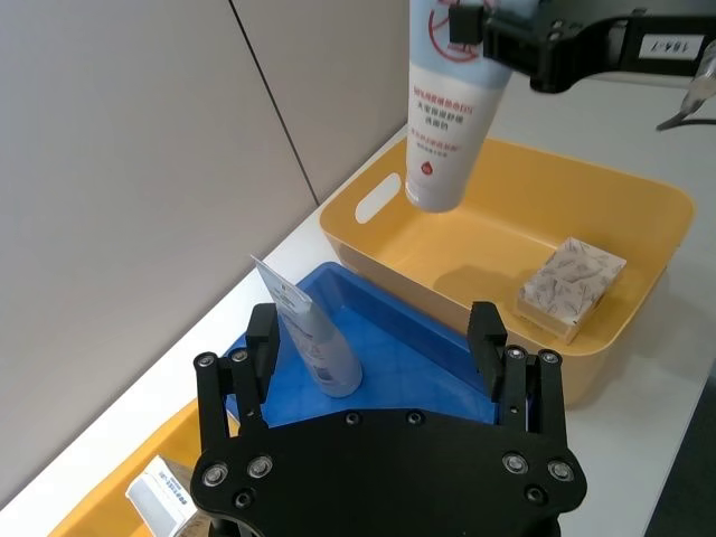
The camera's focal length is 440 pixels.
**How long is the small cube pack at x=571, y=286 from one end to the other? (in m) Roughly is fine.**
It measures roughly 0.10 metres.

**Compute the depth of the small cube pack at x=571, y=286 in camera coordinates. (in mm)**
Looks like 426 millimetres.

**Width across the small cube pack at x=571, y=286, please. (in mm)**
Around 62 millimetres, I'd say.

